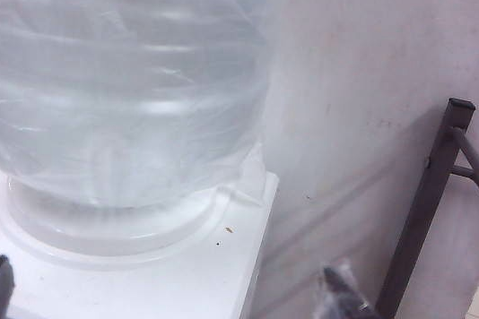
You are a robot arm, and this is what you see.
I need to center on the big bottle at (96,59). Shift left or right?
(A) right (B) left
(B) left
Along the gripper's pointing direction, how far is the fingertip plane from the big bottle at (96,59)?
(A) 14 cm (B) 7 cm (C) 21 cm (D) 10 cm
(A) 14 cm
